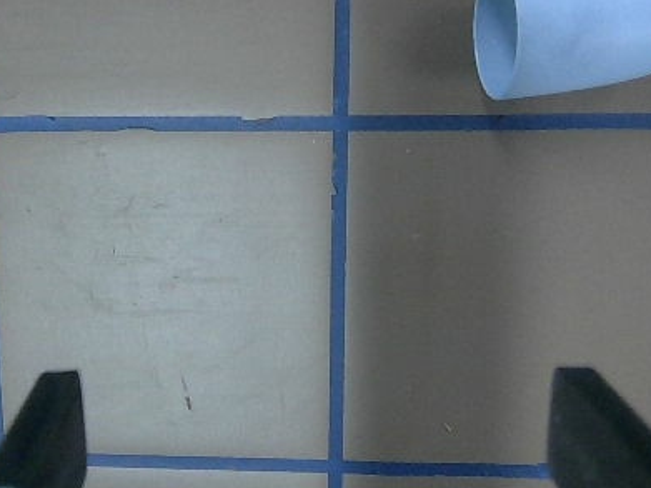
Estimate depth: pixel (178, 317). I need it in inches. Depth: 20.8 inches.
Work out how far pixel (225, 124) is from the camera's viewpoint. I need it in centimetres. It's roughly 49.7 centimetres from the lens.
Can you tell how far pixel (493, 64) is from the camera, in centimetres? Somewhere near 47.8 centimetres.
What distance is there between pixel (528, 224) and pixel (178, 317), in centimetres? Around 24.0 centimetres, point to point.
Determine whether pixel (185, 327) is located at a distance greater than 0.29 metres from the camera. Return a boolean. True
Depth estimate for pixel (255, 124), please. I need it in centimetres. I'd say 49.8 centimetres.
